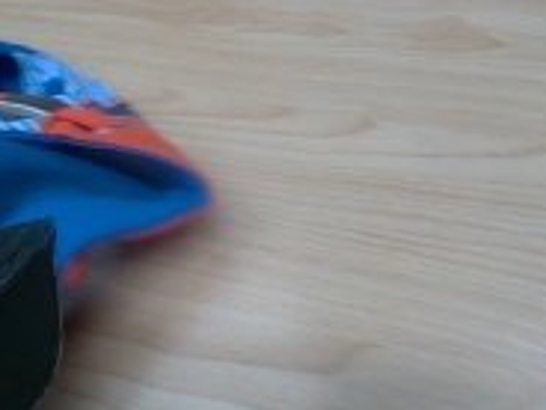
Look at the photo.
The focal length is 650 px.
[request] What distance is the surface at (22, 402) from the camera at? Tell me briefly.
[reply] Roughly 8.1 cm from the viewpoint.
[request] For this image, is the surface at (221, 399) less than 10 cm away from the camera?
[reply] No.
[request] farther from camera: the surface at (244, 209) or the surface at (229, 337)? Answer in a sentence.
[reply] The surface at (244, 209) is farther.
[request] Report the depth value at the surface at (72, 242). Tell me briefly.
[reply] Depth: 18.5 cm.
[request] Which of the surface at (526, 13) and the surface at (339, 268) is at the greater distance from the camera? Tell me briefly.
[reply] The surface at (526, 13), I'd say.
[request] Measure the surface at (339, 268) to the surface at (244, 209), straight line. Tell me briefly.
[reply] Best guess: 4.1 cm.
